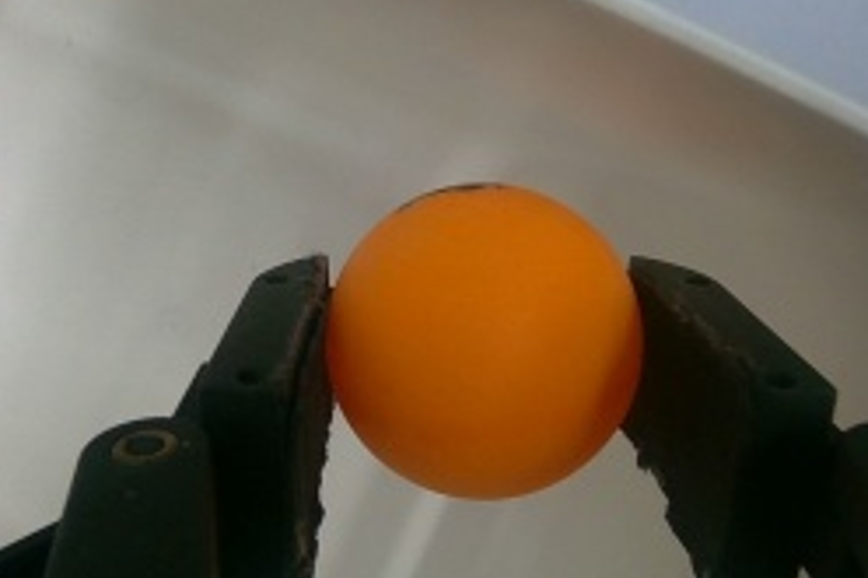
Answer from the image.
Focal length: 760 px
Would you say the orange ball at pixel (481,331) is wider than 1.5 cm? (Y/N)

Y

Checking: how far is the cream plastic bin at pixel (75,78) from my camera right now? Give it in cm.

Roughly 22.1 cm from the viewpoint.

